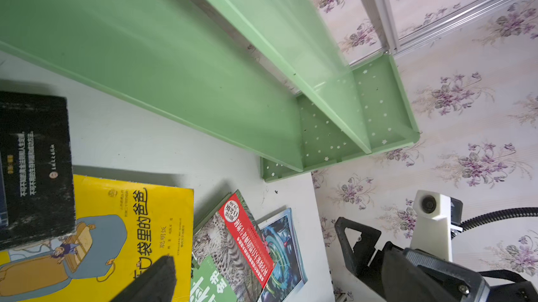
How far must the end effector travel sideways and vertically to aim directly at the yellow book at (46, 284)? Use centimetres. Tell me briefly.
Approximately 23.2 cm to the left and 12.3 cm down.
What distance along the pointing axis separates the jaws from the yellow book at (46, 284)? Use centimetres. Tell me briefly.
Still 6.7 cm.
